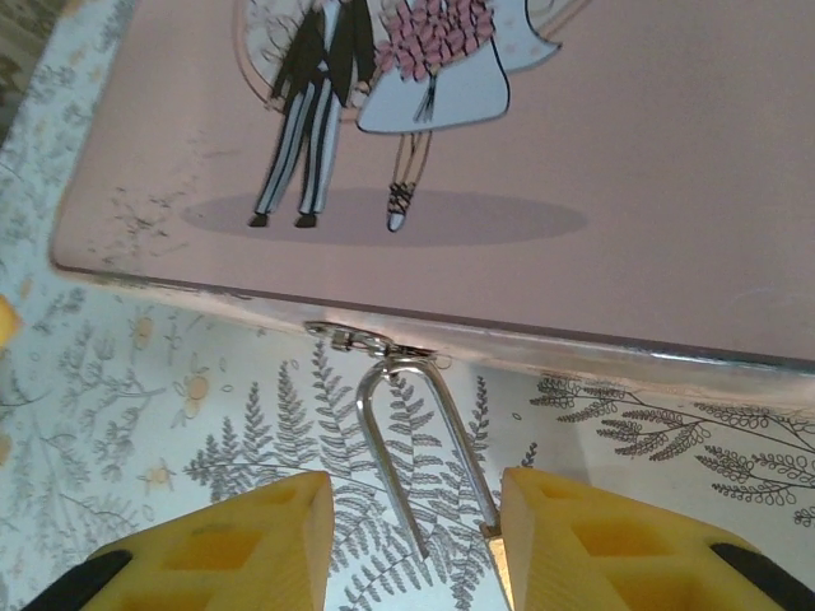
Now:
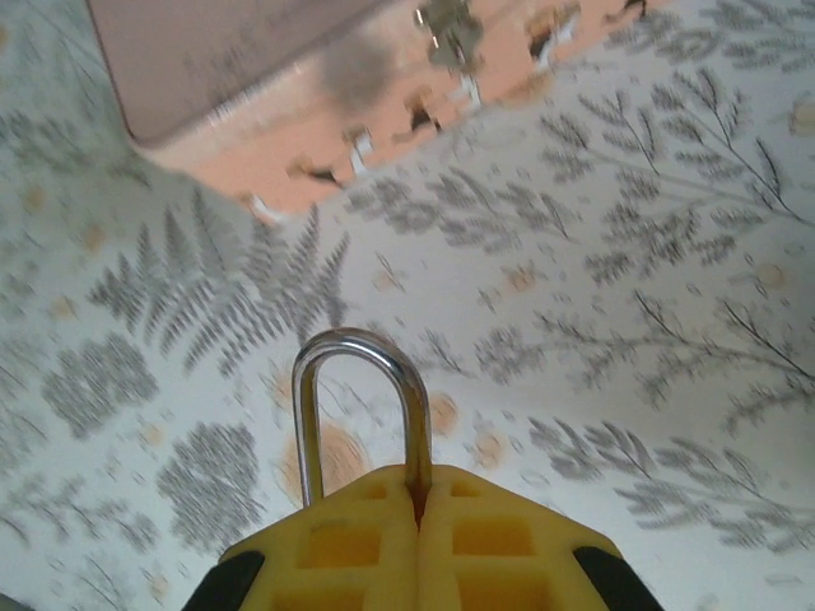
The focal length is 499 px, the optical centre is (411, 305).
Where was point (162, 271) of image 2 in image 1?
[271, 445]
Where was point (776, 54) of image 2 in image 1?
out of view
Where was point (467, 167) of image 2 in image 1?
hidden
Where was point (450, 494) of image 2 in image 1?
on the gripper
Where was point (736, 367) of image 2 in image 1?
out of view
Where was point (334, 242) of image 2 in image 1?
[511, 448]
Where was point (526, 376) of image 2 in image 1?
out of view
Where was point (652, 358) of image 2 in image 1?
out of view
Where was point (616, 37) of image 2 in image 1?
out of view
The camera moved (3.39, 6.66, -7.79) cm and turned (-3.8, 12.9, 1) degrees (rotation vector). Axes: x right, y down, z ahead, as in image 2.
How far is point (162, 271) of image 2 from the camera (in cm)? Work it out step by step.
Same point in image 1: (271, 445)
Lens distortion: small
With the camera's turn undone = (271, 445) rotated by (3.8, -12.9, -1) degrees = (146, 425)
Shift in y = 425 - 271 = 154 px
Pixels from centre = 425 - 305 = 120 px
Depth = (focal length · move down - pixels from centre · move ahead) / shift = (499 · 6.66 - 120 · (-7.79)) / 154 = (3323.34 - (-934.8)) / 154 = 4258.14 / 154 = 27.7 cm
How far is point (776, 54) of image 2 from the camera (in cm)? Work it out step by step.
Same point in image 1: out of view, so can't triangulate
Depth ≈ 20.8 cm
